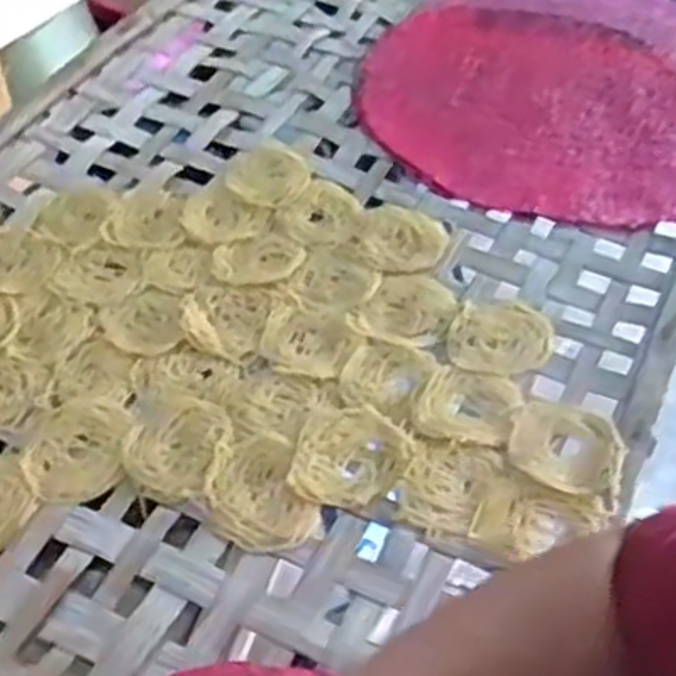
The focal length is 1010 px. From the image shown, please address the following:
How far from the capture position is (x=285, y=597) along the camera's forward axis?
599 millimetres

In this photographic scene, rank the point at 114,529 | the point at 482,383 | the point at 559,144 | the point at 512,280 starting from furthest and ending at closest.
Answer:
1. the point at 559,144
2. the point at 512,280
3. the point at 482,383
4. the point at 114,529

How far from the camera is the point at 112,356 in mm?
723

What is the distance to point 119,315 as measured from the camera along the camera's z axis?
2.456ft

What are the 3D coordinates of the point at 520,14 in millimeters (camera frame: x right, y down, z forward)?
(190, -337, 1037)

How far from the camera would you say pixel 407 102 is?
36.11 inches

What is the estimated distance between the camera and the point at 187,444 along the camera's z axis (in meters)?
0.668

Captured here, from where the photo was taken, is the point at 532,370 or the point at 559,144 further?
the point at 559,144

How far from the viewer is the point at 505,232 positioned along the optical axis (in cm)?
82.5

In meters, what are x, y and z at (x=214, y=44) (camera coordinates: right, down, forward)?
(-0.125, -0.296, 1.005)

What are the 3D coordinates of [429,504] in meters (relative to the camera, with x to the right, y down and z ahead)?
(0.057, 0.104, 0.641)

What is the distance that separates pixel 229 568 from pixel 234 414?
11.4 centimetres

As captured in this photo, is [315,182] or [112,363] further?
[315,182]

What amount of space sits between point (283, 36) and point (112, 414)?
49.6 cm

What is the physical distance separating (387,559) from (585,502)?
130mm

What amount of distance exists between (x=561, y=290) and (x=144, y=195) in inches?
13.84

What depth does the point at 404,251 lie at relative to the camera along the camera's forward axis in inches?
31.67

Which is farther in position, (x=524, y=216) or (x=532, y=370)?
(x=524, y=216)

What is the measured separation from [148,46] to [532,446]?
58.9cm

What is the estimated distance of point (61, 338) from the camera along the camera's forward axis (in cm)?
73.4

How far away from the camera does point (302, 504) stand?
2.097ft

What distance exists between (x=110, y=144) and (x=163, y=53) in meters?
0.145

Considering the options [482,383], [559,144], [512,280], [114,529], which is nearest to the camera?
[114,529]
